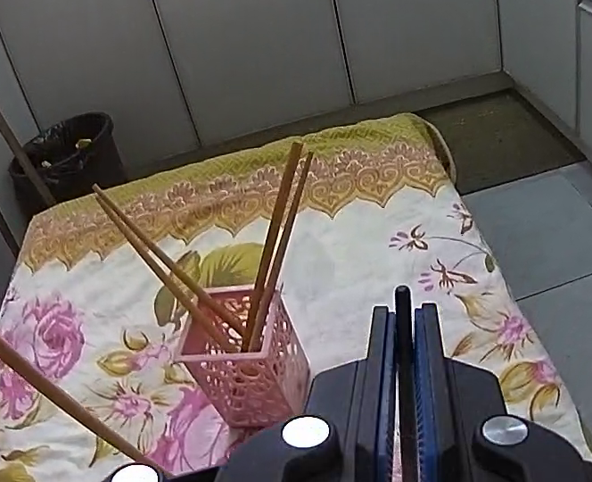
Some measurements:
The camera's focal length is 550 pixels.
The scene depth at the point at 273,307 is 42 centimetres.
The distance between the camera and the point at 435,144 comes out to 81 centimetres.
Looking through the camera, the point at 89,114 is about 119 centimetres away.
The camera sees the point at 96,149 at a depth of 107 centimetres.
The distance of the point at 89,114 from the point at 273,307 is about 96 centimetres.
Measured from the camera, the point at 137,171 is 140 centimetres away.
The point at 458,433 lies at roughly 8 centimetres from the camera.
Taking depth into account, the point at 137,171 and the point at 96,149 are 33 centimetres apart.
